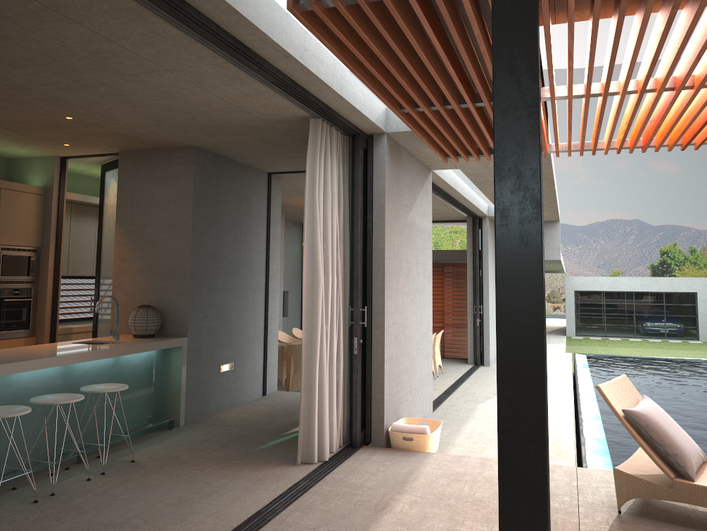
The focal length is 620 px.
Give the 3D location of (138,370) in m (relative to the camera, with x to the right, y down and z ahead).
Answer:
(-2.09, 1.02, 6.15)

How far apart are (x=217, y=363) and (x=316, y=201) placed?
9.07 feet

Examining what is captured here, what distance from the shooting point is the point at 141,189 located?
688 centimetres

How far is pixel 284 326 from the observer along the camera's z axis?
1510 centimetres

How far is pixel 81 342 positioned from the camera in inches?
240

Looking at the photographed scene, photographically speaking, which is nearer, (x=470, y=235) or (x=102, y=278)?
(x=102, y=278)

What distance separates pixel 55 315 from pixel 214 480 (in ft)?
12.0

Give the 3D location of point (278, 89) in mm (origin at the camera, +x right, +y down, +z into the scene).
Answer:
(-567, -1332, 4631)

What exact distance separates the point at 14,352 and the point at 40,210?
8.73 ft

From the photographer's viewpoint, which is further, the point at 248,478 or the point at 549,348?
the point at 549,348

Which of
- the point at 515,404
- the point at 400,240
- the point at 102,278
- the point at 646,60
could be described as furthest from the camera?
the point at 102,278

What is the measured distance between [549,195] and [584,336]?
20756mm

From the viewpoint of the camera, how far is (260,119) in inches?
217

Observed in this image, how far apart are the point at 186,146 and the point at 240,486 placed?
366 centimetres

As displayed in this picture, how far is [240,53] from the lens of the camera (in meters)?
3.78

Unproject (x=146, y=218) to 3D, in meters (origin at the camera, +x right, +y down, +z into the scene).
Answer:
(-2.29, -0.52, 6.85)

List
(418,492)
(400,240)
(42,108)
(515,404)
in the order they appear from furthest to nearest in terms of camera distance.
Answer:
1. (400,240)
2. (42,108)
3. (418,492)
4. (515,404)

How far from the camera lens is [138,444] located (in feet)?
19.3

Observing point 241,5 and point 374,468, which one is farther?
point 374,468

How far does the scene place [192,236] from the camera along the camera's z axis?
667 cm

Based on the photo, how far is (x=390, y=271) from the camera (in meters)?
6.12

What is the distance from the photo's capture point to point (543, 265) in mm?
1651

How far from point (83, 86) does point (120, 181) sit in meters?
2.48
